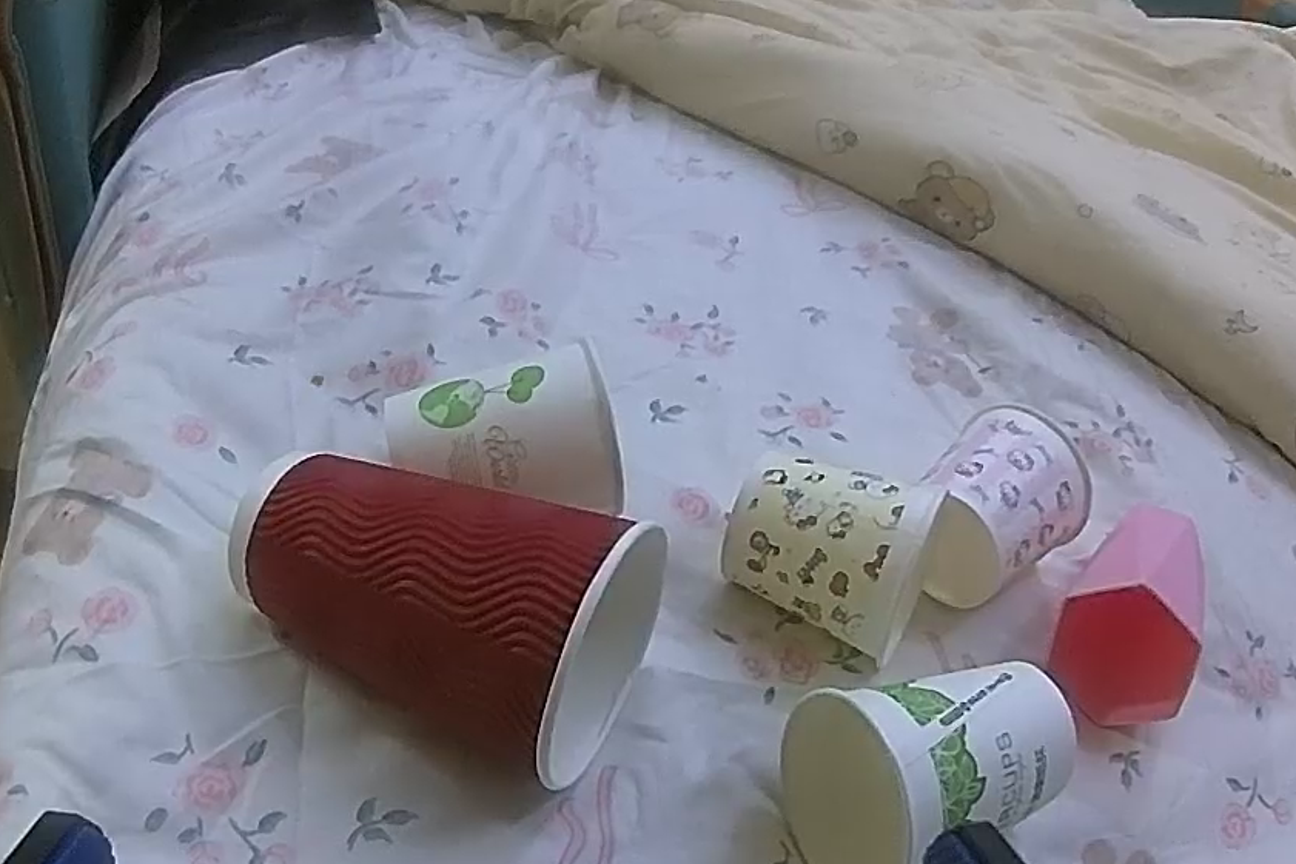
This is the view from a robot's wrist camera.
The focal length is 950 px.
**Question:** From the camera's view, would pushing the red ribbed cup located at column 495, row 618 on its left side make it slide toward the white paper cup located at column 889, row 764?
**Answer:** yes

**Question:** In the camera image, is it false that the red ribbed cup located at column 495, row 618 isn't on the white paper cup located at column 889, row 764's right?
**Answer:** no

